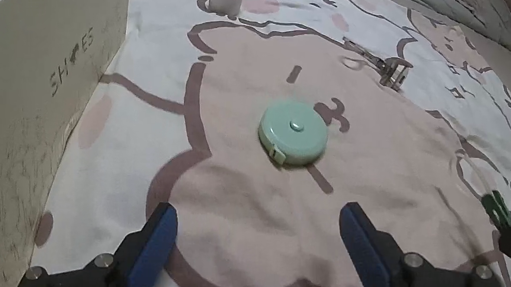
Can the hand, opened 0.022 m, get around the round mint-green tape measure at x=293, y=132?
No
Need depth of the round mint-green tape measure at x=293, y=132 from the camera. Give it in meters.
0.179 m
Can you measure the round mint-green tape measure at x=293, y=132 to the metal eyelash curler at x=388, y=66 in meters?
0.182 m
